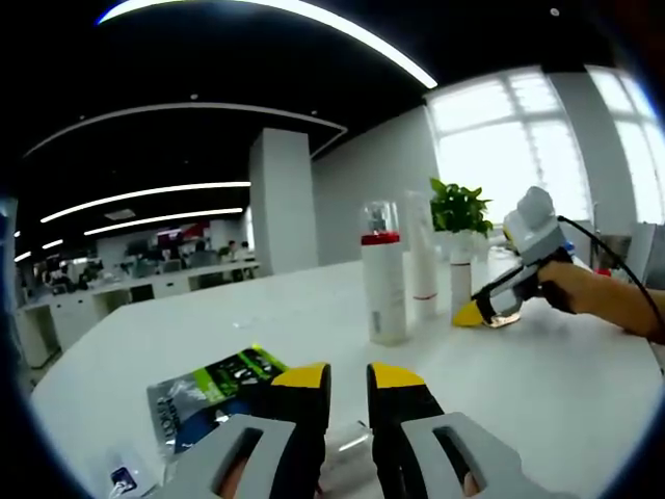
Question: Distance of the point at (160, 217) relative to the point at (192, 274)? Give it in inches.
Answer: That's roughly 137.3 inches.

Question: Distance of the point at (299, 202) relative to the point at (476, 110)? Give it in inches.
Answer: That's roughly 99.3 inches.

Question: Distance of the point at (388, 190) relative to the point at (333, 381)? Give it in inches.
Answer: That's roughly 113.7 inches.

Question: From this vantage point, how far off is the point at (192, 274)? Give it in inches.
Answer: That's 73.6 inches.

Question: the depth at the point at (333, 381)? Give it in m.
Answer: Looks like 0.185 metres.

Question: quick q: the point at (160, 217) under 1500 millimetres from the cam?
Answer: no

